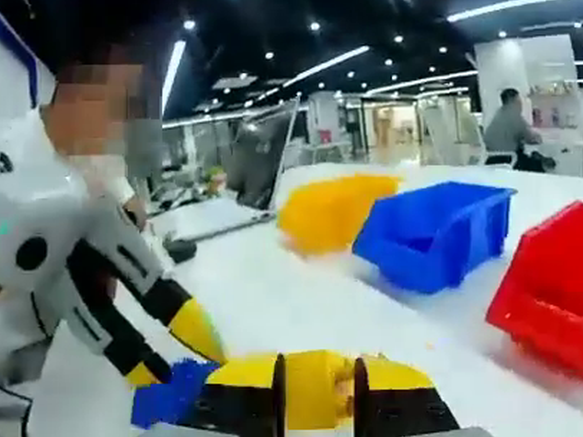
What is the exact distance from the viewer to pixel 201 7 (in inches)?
109.27

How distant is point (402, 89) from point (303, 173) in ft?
14.652

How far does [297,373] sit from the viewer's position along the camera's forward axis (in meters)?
0.103

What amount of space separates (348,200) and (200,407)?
1.208ft

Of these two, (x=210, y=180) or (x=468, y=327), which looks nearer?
(x=468, y=327)

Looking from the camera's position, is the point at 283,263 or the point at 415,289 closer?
the point at 415,289

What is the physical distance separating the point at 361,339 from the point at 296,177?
103.5 cm

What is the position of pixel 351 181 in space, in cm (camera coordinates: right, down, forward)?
(10.3, -6.4, 51.5)

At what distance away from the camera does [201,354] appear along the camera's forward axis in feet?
0.541

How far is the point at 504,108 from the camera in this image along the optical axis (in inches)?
88.50

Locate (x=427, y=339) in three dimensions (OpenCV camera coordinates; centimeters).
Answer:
(10.2, 9.4, 20.2)

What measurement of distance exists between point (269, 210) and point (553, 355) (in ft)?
1.802

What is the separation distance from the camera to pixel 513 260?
16.6 cm

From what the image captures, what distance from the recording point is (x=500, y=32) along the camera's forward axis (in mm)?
3300

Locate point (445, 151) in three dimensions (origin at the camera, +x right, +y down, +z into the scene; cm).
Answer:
(66.9, -29.3, 117.7)

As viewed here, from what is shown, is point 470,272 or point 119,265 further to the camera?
point 470,272

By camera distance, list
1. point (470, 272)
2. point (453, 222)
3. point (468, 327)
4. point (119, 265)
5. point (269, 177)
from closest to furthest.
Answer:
point (119, 265)
point (468, 327)
point (453, 222)
point (470, 272)
point (269, 177)

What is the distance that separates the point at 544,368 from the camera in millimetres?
129

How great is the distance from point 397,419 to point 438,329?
17.5 centimetres

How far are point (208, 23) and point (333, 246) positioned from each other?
3894 mm

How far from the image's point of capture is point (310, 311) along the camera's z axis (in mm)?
275

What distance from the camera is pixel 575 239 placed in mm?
188

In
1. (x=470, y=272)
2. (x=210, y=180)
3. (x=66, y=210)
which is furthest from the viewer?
(x=210, y=180)
